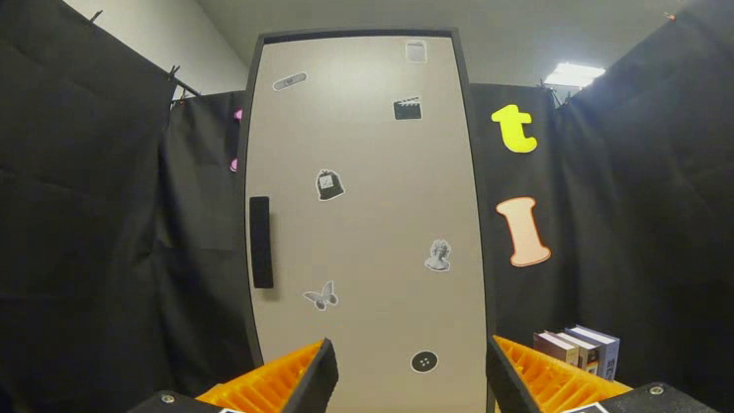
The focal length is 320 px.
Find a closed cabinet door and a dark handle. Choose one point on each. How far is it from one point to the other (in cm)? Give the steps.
Closed cabinet door: at (367, 233), depth ≈ 45.1 cm
Dark handle: at (260, 242), depth ≈ 41.4 cm
Offset in the image plane ≈ 14.9 cm
Depth offset = 45.1 − 41.4 = 3.7 cm
Distance = √(offset in the image plane² + depth offset²) = √(14.9² + 3.7²) = 15.4 cm
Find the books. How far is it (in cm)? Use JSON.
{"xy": [586, 352], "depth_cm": 49.8}
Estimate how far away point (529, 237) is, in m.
1.305
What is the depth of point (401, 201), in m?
0.461
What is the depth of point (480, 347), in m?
0.438
